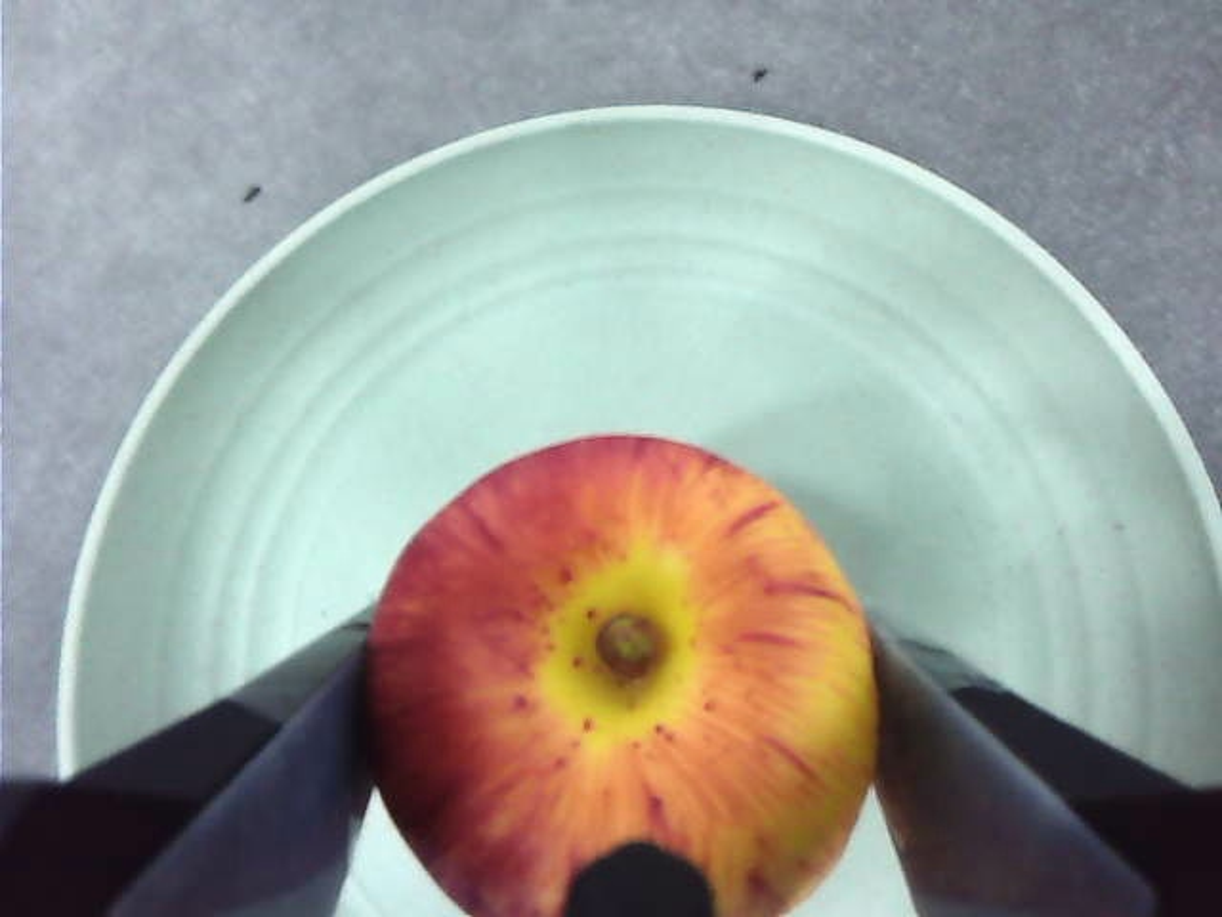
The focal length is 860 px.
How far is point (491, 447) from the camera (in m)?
0.181
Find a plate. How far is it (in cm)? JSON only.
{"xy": [753, 287], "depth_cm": 18.1}
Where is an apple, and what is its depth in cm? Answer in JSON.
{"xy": [621, 640], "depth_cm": 10.2}
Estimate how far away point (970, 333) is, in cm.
16.1
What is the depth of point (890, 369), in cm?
17.3
